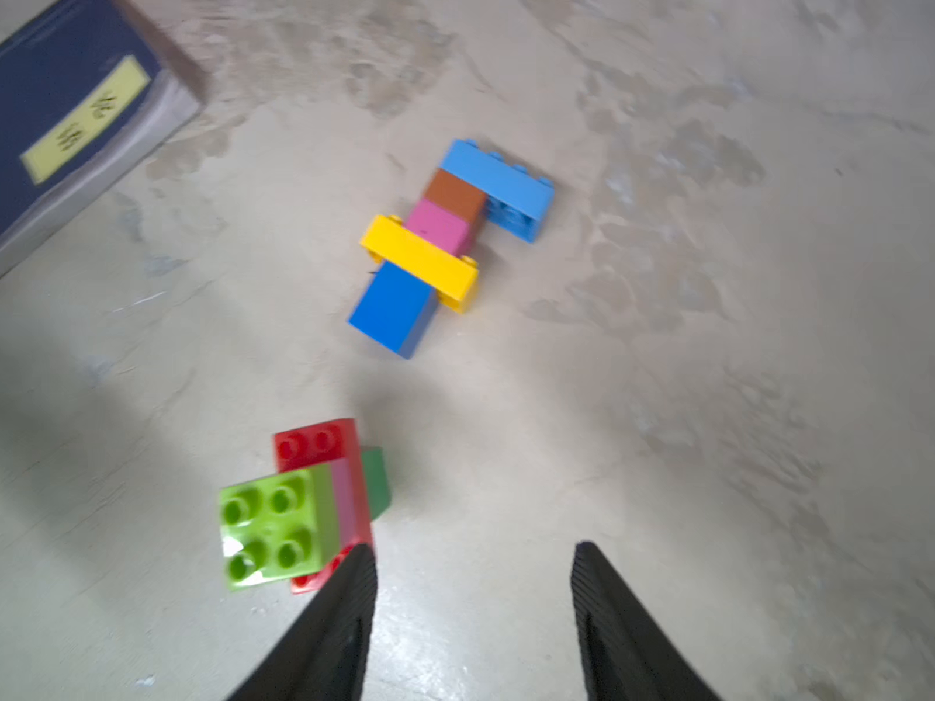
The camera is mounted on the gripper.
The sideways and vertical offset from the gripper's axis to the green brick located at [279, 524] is 0.067 m to the left and 0.023 m down.
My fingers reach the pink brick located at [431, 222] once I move 0.025 m to the left, 0.047 m up and 0.162 m forward.
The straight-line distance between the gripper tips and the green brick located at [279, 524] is 0.078 m.
